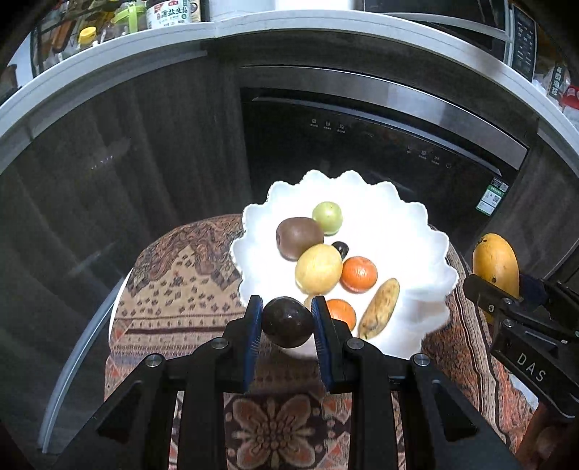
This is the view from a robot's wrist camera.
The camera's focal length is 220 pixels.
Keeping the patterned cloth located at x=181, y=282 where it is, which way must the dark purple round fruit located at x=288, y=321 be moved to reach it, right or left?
left

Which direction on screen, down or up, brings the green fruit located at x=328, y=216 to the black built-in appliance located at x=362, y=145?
up

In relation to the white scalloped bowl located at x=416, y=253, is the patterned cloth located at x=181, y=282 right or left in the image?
left

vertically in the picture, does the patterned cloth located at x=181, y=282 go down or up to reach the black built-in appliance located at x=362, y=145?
up

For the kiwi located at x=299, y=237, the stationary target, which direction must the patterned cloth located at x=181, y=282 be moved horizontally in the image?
right

